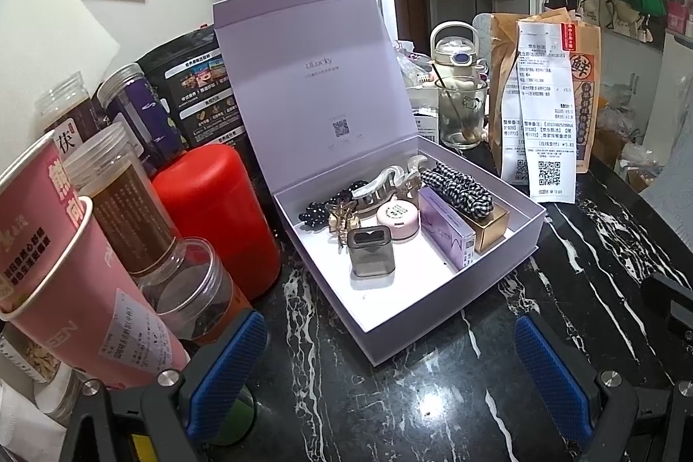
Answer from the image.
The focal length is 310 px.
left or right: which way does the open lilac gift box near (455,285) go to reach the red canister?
left

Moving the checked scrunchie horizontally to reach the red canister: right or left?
left

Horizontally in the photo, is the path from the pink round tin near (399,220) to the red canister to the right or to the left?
left

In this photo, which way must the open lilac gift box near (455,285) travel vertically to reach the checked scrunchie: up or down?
up

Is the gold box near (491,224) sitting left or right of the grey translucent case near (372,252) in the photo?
right

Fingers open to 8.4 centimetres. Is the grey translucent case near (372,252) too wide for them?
No

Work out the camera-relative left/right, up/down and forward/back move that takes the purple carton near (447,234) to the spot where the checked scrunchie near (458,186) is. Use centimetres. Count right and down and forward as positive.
(+1.3, -5.1, +0.8)

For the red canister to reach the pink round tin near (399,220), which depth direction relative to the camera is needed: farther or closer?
farther

